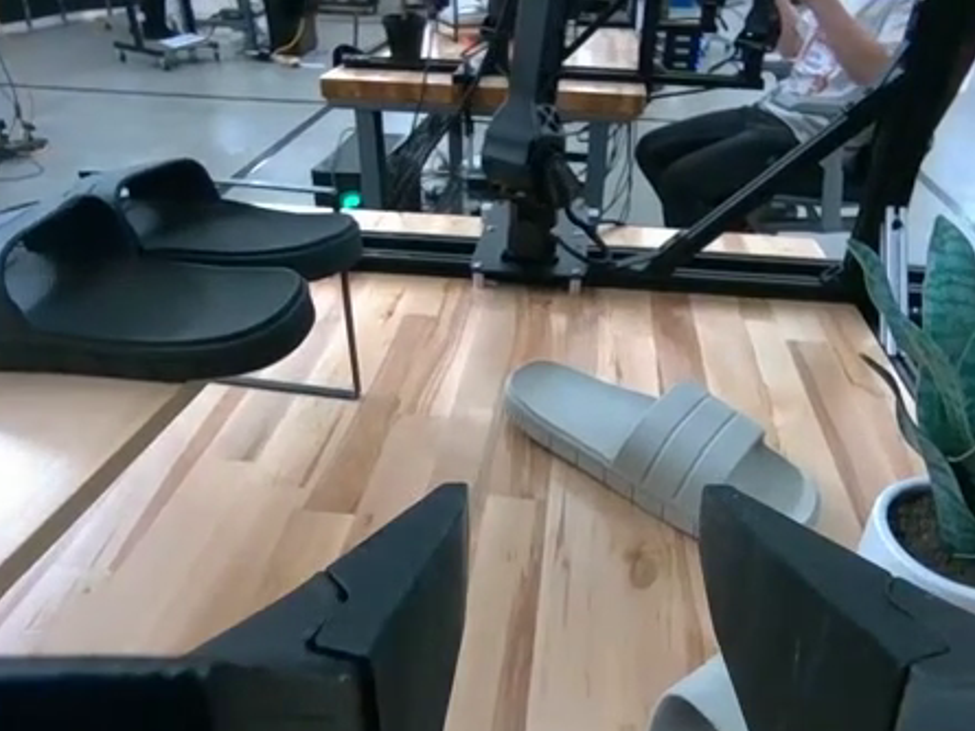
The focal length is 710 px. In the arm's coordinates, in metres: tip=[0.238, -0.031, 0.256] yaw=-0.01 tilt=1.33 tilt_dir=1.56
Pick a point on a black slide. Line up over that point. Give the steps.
Black slide: pixel (33, 294)
Where the gripper would land: below the picture
Offset right in the picture ≈ -0.275 m
Offset up in the picture ≈ 0.258 m
Picture right, in the arm's axes = (cos(yaw), sin(yaw)) = (cos(-0.01), sin(-0.01)) = (1.000, -0.010)
Picture up, in the arm's axes = (-sin(yaw), cos(yaw)) = (0.010, 1.000)
Move = offset right × picture right + offset up × picture up = -0.275 × (1.000, -0.010) + 0.258 × (0.010, 1.000) = (-0.272, 0.261) m
Target = tip + move = (0.238, -0.031) + (-0.272, 0.261) = (-0.034, 0.230) m
Distance to move = √((-0.272)² + 0.261²) = 0.377 m
Lined up before moving (within 0.02 m)? 0.377 ≥ 0.02, so no
